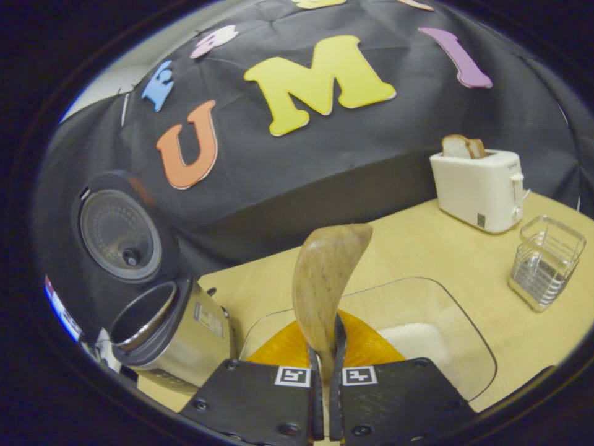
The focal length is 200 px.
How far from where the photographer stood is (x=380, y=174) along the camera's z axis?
49.3 centimetres

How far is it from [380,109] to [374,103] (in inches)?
1.07

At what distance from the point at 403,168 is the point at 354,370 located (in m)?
0.538

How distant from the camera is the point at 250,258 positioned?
2.413 ft

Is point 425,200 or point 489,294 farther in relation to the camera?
point 425,200

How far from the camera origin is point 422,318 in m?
0.205

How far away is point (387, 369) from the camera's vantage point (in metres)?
0.055

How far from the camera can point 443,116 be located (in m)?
0.358

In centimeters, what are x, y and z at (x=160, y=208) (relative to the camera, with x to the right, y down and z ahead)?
(-57.8, -8.5, 71.3)

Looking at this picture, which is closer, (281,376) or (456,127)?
(281,376)

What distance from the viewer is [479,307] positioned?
0.533 ft

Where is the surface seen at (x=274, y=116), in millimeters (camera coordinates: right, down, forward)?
(-71, -337, 496)

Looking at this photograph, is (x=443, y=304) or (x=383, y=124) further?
(x=383, y=124)

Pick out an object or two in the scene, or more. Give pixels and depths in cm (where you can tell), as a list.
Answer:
- white toaster [480,189]: 25.8 cm
- rice cooker [171,328]
- clear container [424,335]
- wooden spoon [325,279]: 8.5 cm
- wire chopstick holder [545,260]

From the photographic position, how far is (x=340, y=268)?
0.085 m

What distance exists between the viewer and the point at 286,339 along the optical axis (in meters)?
0.096

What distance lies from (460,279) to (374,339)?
254 millimetres

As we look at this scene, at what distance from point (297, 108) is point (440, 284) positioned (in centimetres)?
55.9
